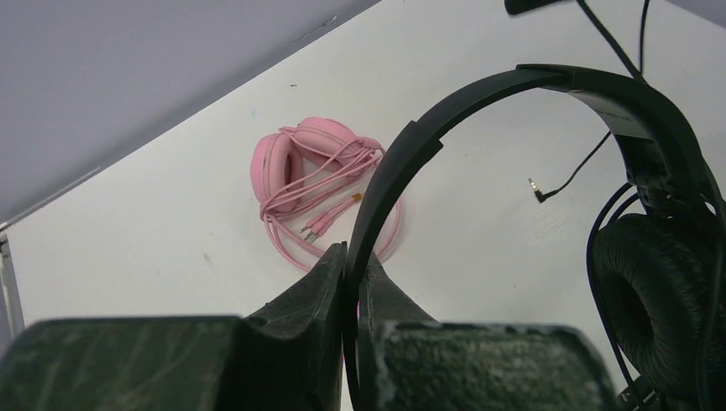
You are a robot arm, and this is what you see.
1. In the real world, how long is the padded ear cup @ (654, 261)? Reply in plain English.
Approximately 5.6 cm.
